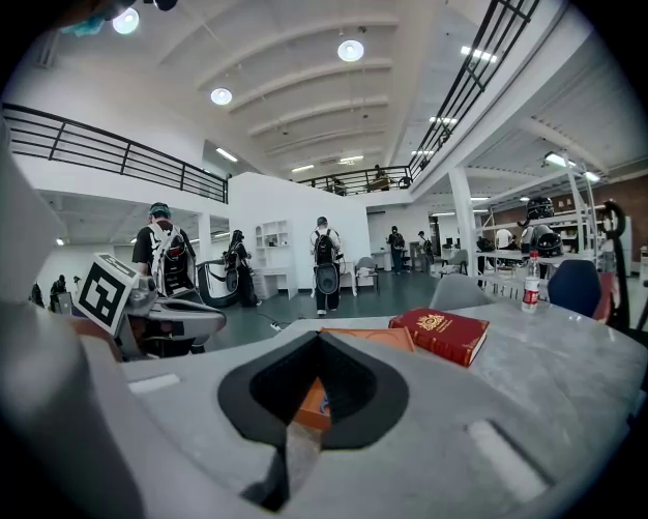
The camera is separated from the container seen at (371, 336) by 39 cm.
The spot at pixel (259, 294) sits 363 cm from the camera.
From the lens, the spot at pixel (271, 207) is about 379 cm away.
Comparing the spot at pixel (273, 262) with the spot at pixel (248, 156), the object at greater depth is the spot at pixel (248, 156).
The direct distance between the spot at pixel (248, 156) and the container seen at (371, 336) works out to 667 cm.
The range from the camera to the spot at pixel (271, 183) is 377 cm.
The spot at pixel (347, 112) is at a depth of 396 cm.
